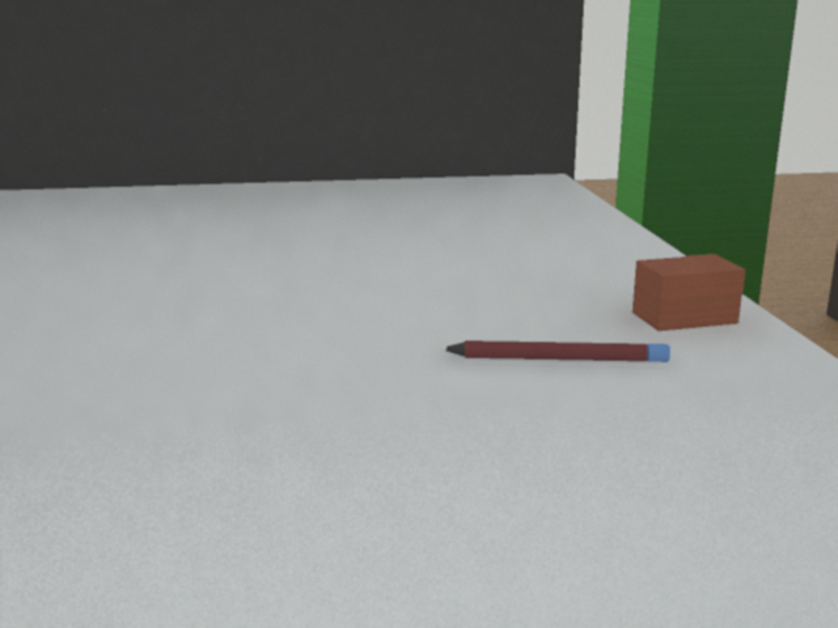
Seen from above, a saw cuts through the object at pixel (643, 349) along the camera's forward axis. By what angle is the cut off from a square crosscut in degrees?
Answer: 3°
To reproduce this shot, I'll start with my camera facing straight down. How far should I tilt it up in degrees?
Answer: 70°
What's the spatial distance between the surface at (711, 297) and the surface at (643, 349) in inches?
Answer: 3 in
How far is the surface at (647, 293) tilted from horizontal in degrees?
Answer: 90°
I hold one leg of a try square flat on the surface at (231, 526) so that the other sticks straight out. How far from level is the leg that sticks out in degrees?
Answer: 90°
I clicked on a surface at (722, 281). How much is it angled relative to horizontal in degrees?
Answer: 90°
